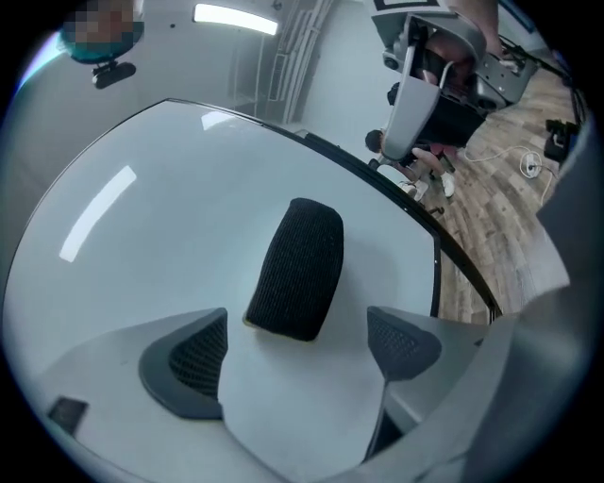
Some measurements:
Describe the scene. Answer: A dark, ribbed, rounded block-like object lies on a glossy white table between two gripper fingers. Another robotic device is visible at the upper right, with people in the background. The floor beyond the table has a wood-plank look, and a white cable lies on it.
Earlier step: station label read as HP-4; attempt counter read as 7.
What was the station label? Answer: HP-4
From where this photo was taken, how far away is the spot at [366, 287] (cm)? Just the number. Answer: 13.8
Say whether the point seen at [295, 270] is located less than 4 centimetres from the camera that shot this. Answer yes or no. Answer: no
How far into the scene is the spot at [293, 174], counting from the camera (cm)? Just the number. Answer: 18.3
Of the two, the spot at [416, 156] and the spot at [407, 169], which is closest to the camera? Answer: spot at [416, 156]
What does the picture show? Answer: A wide-angle view of a gripper over a white table with a dark ribbed object lying between its fingers.
